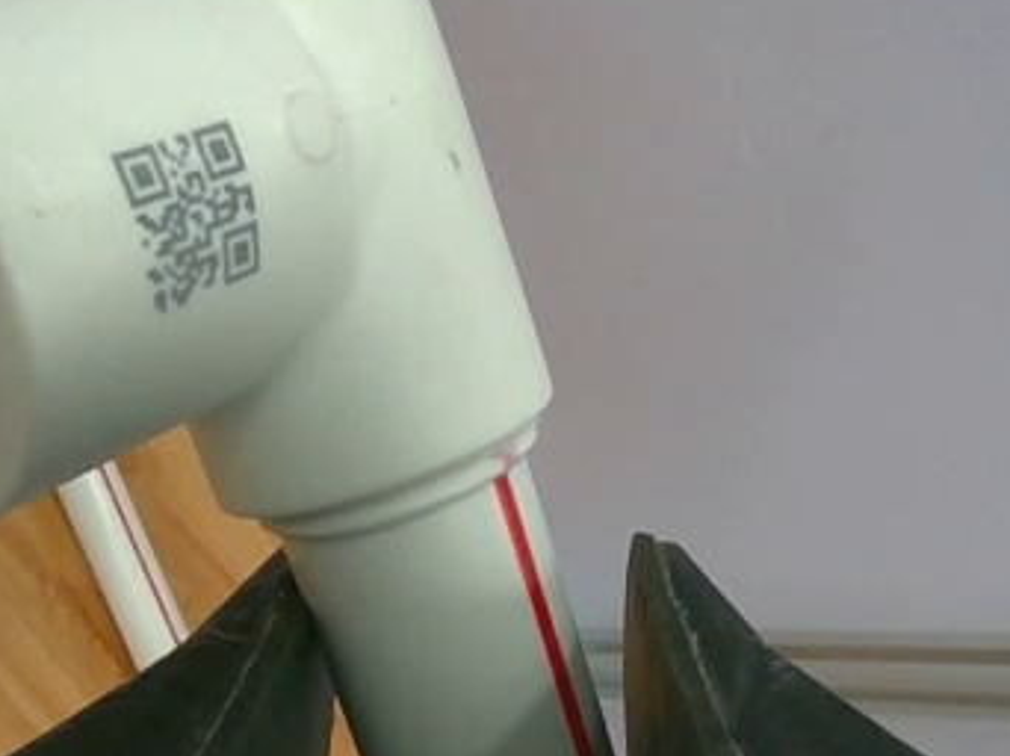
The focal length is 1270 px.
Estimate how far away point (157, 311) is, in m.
0.089
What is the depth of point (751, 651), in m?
0.108
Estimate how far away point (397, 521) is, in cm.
11.3
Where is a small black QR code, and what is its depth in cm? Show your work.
Position in the image: (184, 172)
Edge pixels: (172, 136), (214, 283)
Apparent size = √((214 − 172)² + (283 − 136)²) = 153 px
Actual size ≈ 1.1 cm
Depth = focal length × actual size / apparent size = 1270 × 1.1 / 153 = 9.1 cm
